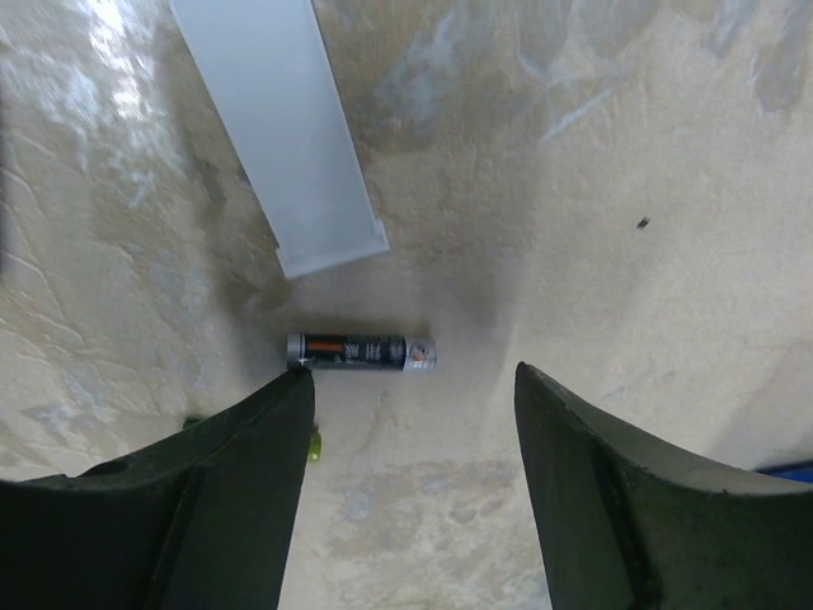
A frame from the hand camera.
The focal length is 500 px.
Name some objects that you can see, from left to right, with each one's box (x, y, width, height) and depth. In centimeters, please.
gray plastic strip: [171, 0, 218, 277], 9.6 cm
black battery: [287, 333, 150, 38], 13.7 cm

